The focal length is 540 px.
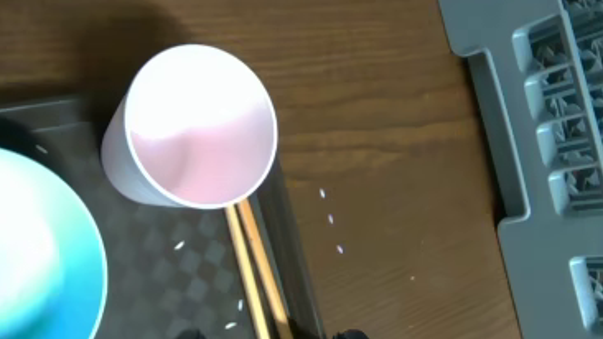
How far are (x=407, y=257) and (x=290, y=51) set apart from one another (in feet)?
0.597

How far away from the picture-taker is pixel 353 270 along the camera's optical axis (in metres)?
0.390

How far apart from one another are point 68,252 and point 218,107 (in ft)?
0.345

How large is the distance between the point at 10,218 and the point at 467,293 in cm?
35.3

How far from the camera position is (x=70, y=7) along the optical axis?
30.2 cm

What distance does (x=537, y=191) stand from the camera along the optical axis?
0.450 m

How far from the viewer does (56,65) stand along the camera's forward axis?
293mm

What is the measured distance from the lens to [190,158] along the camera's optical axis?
31.0 centimetres

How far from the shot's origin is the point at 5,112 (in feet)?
0.889

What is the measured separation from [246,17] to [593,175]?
288 mm

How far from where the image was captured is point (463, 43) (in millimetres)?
478

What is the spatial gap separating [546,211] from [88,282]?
0.362 m

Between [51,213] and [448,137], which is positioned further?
[448,137]

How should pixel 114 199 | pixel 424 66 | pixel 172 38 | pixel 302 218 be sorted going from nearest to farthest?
pixel 114 199
pixel 172 38
pixel 302 218
pixel 424 66

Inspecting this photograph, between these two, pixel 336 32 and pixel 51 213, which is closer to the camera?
pixel 51 213

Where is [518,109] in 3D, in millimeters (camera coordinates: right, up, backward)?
(178, 50, -450)

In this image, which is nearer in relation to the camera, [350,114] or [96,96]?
[96,96]

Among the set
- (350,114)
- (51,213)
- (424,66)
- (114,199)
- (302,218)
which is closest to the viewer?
(51,213)

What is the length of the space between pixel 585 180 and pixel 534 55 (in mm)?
107

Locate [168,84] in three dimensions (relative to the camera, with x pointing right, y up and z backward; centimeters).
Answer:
(-6.9, 4.4, -27.3)

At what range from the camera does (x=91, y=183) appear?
0.955ft

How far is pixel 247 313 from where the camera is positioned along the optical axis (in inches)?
13.13

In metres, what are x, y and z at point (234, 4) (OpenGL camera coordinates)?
(-0.047, 0.114, -0.367)
